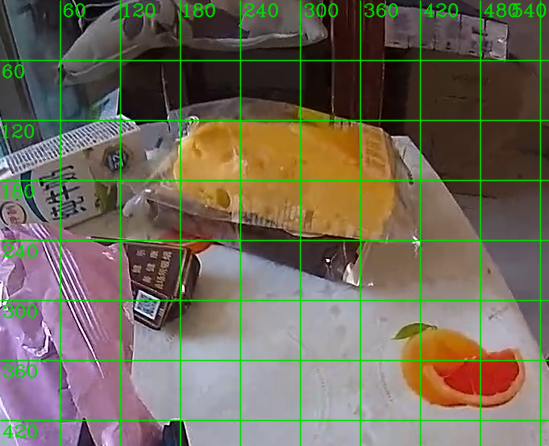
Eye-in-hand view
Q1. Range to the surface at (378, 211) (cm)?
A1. The surface at (378, 211) sits 24.6 cm from the camera.

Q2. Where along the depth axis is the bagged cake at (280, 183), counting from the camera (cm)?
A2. The estimated depth of the bagged cake at (280, 183) from the camera is 25.7 cm.

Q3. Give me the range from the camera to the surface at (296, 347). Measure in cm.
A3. The surface at (296, 347) has a depth from the camera of 24.4 cm.

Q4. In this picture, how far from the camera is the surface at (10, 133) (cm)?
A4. The camera sees the surface at (10, 133) at a depth of 75.5 cm.

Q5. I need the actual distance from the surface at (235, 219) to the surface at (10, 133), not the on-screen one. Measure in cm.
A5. The vector from the surface at (235, 219) to the surface at (10, 133) has a length of 65.4 cm.

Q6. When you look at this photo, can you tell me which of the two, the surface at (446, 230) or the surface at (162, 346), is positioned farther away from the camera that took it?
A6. Seen from the camera, of the surface at (446, 230) and the surface at (162, 346) the further one is the surface at (446, 230).

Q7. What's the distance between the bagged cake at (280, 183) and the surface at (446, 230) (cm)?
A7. Straight-line distance, the bagged cake at (280, 183) to the surface at (446, 230): 14.0 cm.

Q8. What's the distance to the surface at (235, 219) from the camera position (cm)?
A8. The surface at (235, 219) has a depth from the camera of 27.6 cm.

